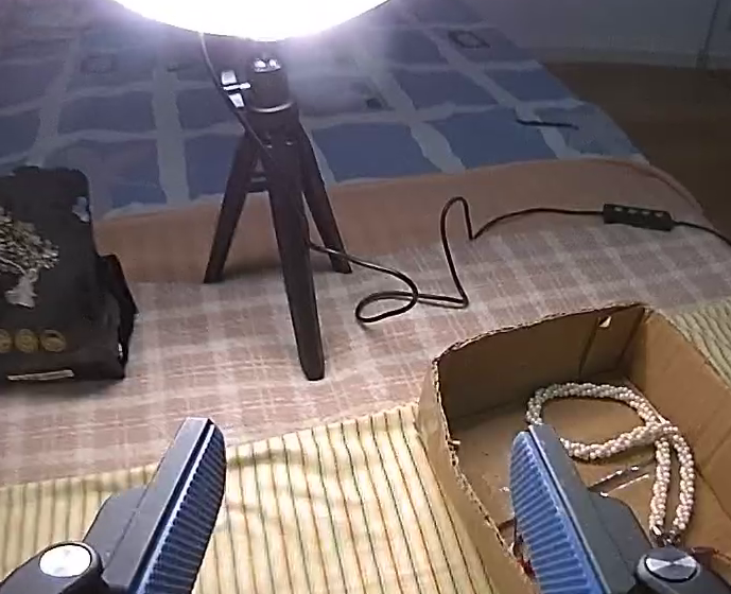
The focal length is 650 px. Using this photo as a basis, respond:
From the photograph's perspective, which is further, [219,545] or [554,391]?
[554,391]

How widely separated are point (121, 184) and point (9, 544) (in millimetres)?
401

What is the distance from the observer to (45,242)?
35.8 centimetres

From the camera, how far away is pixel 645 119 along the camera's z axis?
161.3 cm

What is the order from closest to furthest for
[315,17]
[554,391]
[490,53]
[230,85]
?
1. [315,17]
2. [230,85]
3. [554,391]
4. [490,53]

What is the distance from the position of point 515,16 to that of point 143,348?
5.440 ft

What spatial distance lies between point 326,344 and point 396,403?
2.83 inches

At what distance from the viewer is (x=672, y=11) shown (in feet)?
6.00

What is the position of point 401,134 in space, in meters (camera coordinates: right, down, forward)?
(0.041, -0.186, 0.733)

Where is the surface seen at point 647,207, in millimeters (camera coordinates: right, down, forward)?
(286, -89, 617)

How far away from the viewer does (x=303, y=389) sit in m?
0.42

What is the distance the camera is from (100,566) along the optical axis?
7.6 cm

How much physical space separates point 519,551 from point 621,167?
492 mm

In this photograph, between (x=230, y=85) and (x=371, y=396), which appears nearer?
(x=230, y=85)

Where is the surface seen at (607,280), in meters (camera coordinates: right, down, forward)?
(0.202, -0.013, 0.523)

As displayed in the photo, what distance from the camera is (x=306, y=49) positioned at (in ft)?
3.07

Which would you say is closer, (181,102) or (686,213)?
(686,213)

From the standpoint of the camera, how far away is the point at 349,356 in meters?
0.45

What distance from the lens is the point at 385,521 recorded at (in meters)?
0.35

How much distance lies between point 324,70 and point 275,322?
0.52 meters

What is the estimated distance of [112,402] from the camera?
15.91 inches

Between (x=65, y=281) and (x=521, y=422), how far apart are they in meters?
0.29

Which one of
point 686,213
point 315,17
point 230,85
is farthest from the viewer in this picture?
point 686,213
